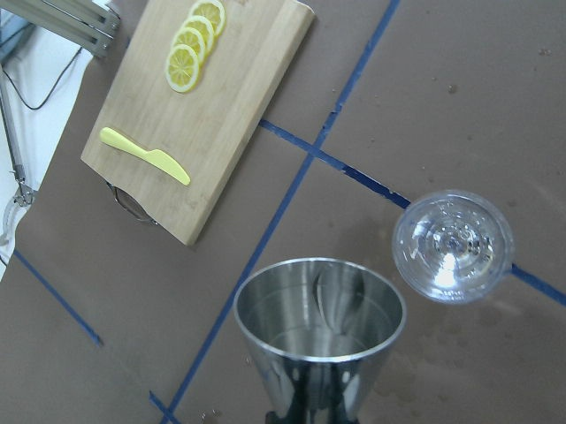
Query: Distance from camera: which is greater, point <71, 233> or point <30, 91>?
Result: point <30, 91>
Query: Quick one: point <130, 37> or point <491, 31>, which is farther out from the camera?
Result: point <130, 37>
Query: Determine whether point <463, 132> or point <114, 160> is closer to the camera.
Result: point <463, 132>
